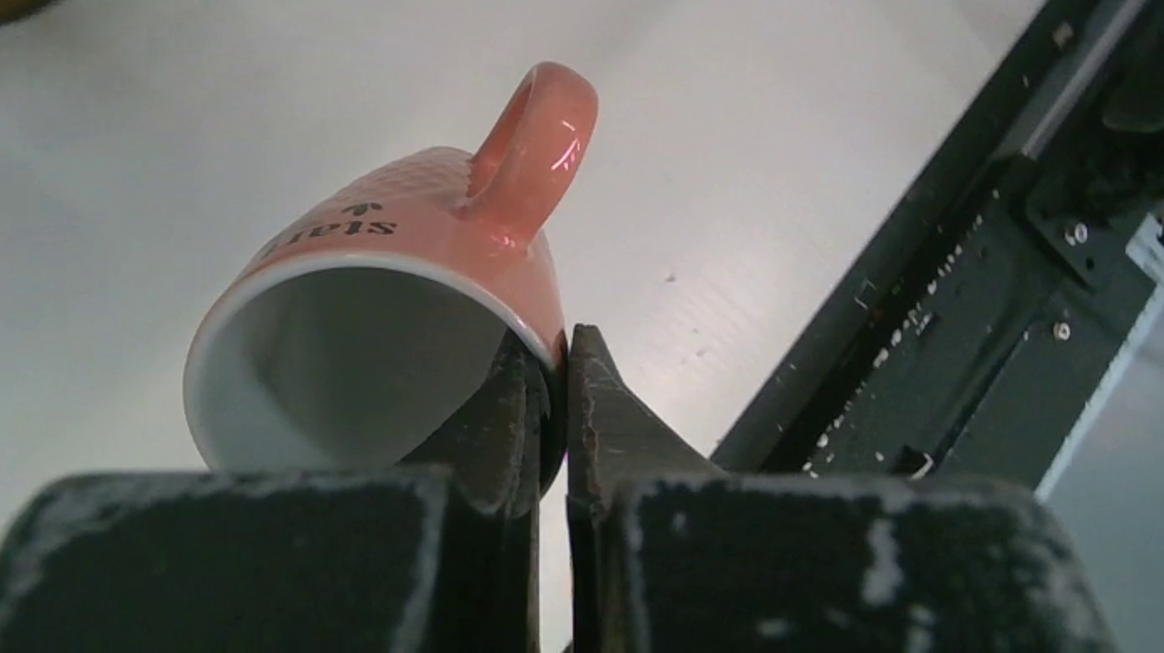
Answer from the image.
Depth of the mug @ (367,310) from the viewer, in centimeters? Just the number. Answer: 16.3
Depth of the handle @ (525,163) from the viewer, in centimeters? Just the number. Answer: 12.7
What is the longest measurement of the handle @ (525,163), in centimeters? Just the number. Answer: 3.2
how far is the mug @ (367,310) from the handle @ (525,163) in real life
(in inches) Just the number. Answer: 2.3
